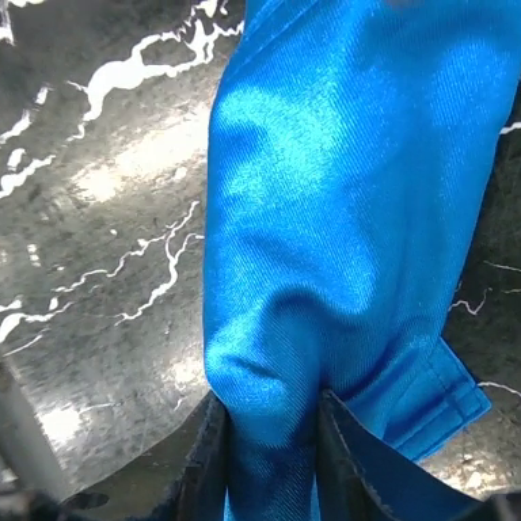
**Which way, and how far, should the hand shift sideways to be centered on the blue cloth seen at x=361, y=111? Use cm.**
right: 1.9 centimeters

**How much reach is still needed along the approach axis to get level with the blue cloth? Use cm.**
approximately 2.6 centimeters

